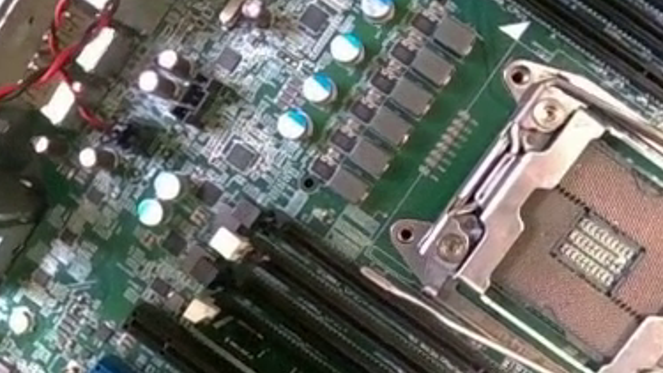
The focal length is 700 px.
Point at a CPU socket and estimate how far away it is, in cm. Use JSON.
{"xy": [600, 246], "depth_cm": 19.8}
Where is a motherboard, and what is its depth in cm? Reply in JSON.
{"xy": [465, 131], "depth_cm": 20.1}
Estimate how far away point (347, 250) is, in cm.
20.6
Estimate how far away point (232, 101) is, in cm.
20.7
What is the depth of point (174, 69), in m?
0.199
